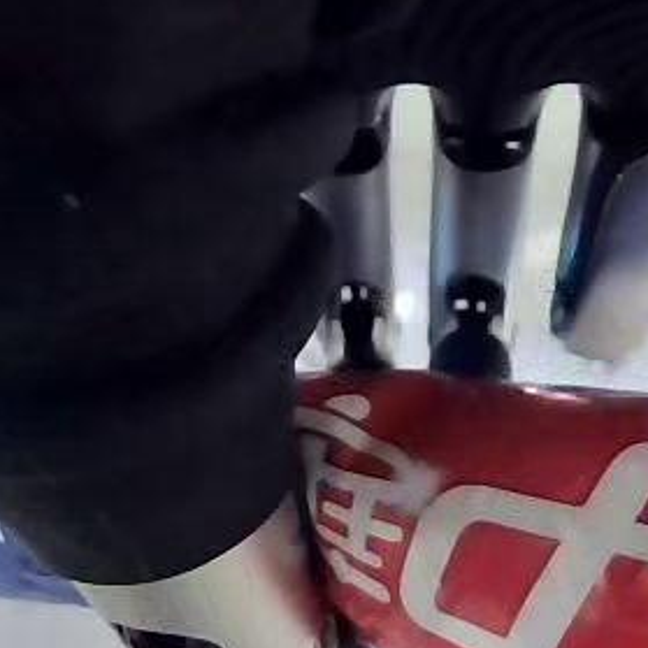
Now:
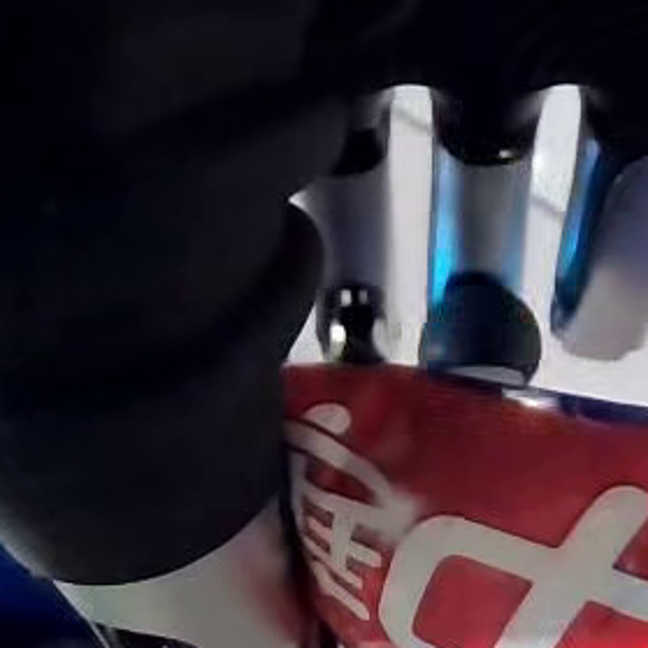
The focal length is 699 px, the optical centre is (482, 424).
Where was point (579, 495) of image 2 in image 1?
moved
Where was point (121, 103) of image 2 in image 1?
on the gripper
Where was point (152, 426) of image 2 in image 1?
on the gripper
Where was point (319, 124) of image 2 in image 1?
on the gripper
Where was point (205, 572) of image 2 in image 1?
on the gripper
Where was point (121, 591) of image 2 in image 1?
on the gripper
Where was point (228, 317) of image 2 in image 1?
on the gripper
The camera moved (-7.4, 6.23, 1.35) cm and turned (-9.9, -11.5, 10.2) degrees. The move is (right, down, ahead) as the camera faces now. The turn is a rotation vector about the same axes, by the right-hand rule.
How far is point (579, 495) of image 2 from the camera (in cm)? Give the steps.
Same point in image 1: it moved, so can't triangulate
Depth by eye ≈ 8.2 cm
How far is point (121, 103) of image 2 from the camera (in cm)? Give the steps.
Same point in image 1: it moves with the camera, so can't triangulate
Depth by eye ≈ 4.4 cm
